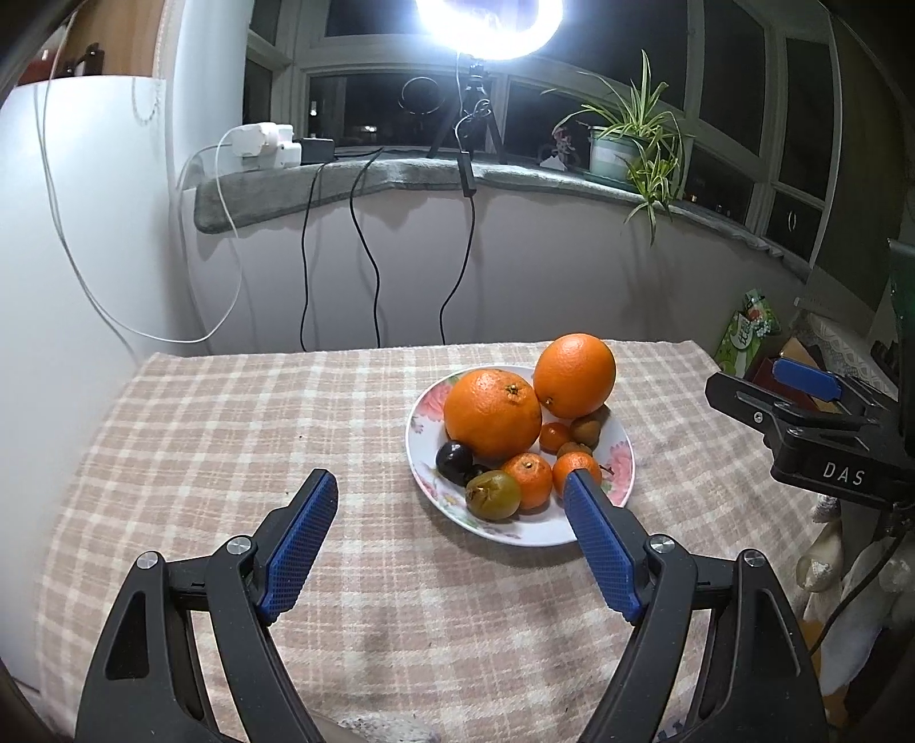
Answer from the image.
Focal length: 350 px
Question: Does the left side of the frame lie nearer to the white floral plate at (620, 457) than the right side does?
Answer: No

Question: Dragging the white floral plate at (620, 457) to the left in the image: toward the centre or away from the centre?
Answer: Toward the centre

